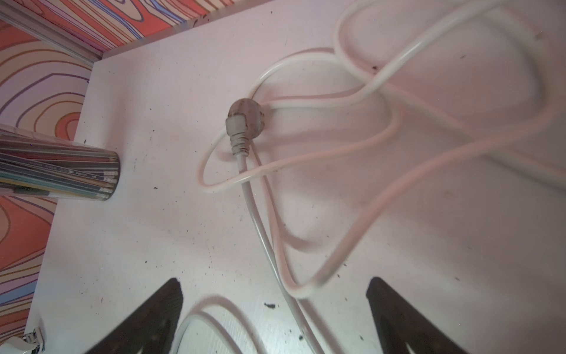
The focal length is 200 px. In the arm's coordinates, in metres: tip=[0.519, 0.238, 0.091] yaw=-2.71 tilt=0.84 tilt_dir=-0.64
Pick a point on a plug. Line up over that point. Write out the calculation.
Plug: pixel (245, 119)
Going straight down, the gripper lands at: (318, 266)
Gap right in the picture ≈ -0.042 m
Gap up in the picture ≈ 0.108 m
Picture right, in the arm's axes = (cos(yaw), sin(yaw)) = (cos(-2.71), sin(-2.71)) = (-0.908, -0.418)
Picture up, in the arm's axes = (-sin(yaw), cos(yaw)) = (0.418, -0.908)
Move = gap right × picture right + gap up × picture up = -0.042 × (-0.908, -0.418) + 0.108 × (0.418, -0.908) = (0.083, -0.081) m
Goal = tip + move = (0.519, 0.238) + (0.083, -0.081) = (0.602, 0.157) m
Length of the move = √(0.083² + (-0.081)²) = 0.116 m
Lined up already (within 0.02 m)? 0.116 ≥ 0.02, so no
